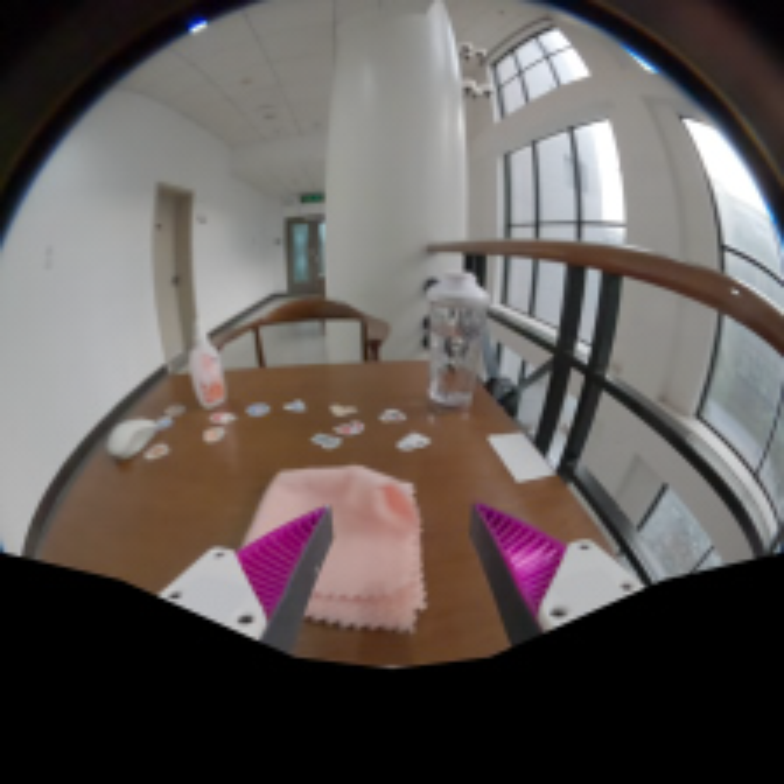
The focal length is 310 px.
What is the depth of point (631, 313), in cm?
230.1
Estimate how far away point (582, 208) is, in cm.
314.0
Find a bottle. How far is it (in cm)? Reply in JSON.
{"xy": [460, 306], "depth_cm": 39.3}
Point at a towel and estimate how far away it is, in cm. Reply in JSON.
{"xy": [372, 575], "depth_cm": 20.1}
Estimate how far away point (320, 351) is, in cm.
329.9
